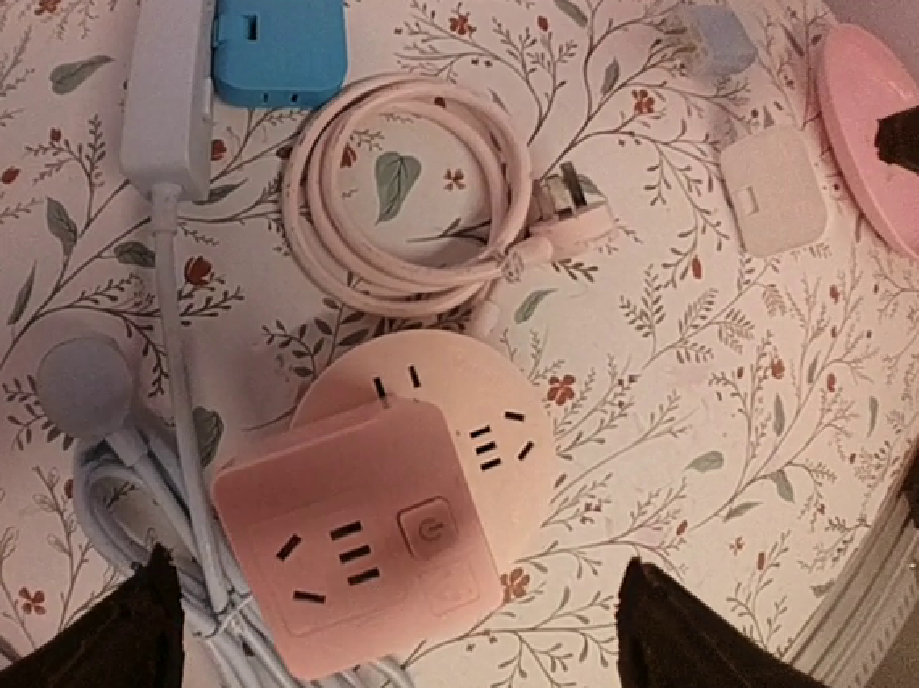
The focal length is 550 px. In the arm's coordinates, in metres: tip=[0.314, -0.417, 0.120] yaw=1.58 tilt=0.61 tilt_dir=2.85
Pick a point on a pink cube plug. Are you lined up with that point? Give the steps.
Pink cube plug: at (365, 548)
Spot straight below the gripper: (375, 556)
Offset right in the picture: about -0.003 m
Offset up in the picture: about 0.002 m
Picture right, in the arm's axes = (cos(yaw), sin(yaw)) = (cos(1.58), sin(1.58)) = (-0.009, 1.000)
Picture up, in the arm's axes = (-sin(yaw), cos(yaw)) = (-1.000, -0.009)
Move = offset right * picture right + offset up * picture up = -0.003 * (-0.009, 1.000) + 0.002 * (-1.000, -0.009) = (-0.002, -0.003) m
Target = tip + move = (0.314, -0.417) + (-0.002, -0.003) = (0.312, -0.420) m
Distance to move = sqrt((-0.002)^2 + (-0.003)^2) = 0.004 m
Lined up (within 0.02 m)? 0.004 < 0.02, so yes
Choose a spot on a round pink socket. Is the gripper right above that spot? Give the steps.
Round pink socket: at (494, 403)
Spot straight below the gripper: (375, 556)
Offset right in the picture: about 0.052 m
Offset up in the picture: about 0.036 m
Picture right, in the arm's axes = (cos(yaw), sin(yaw)) = (cos(1.58), sin(1.58)) = (-0.009, 1.000)
Picture up, in the arm's axes = (-sin(yaw), cos(yaw)) = (-1.000, -0.009)
Move = offset right * picture right + offset up * picture up = 0.052 * (-0.009, 1.000) + 0.036 * (-1.000, -0.009) = (-0.036, 0.052) m
Target = tip + move = (0.314, -0.417) + (-0.036, 0.052) = (0.278, -0.365) m
Distance to move = sqrt((-0.036)^2 + 0.052^2) = 0.063 m
Lined up (within 0.02 m)? 0.063 >= 0.02, so no
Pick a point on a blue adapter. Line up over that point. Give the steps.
Blue adapter: at (276, 42)
Spot straight below the gripper: (375, 556)
Offset right in the picture: about -0.032 m
Offset up in the picture: about 0.183 m
Picture right, in the arm's axes = (cos(yaw), sin(yaw)) = (cos(1.58), sin(1.58)) = (-0.009, 1.000)
Picture up, in the arm's axes = (-sin(yaw), cos(yaw)) = (-1.000, -0.009)
Move = offset right * picture right + offset up * picture up = -0.032 * (-0.009, 1.000) + 0.183 * (-1.000, -0.009) = (-0.183, -0.034) m
Target = tip + move = (0.314, -0.417) + (-0.183, -0.034) = (0.131, -0.451) m
Distance to move = sqrt((-0.183)^2 + (-0.034)^2) = 0.186 m
Lined up to begin with (within 0.02 m)? 0.186 >= 0.02, so no
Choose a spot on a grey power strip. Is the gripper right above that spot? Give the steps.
Grey power strip: at (170, 73)
Spot straight below the gripper: (375, 556)
Offset right in the picture: about -0.069 m
Offset up in the picture: about 0.152 m
Picture right, in the arm's axes = (cos(yaw), sin(yaw)) = (cos(1.58), sin(1.58)) = (-0.009, 1.000)
Picture up, in the arm's axes = (-sin(yaw), cos(yaw)) = (-1.000, -0.009)
Move = offset right * picture right + offset up * picture up = -0.069 * (-0.009, 1.000) + 0.152 * (-1.000, -0.009) = (-0.151, -0.070) m
Target = tip + move = (0.314, -0.417) + (-0.151, -0.070) = (0.163, -0.487) m
Distance to move = sqrt((-0.151)^2 + (-0.070)^2) = 0.166 m
Lined up (within 0.02 m)? 0.166 >= 0.02, so no
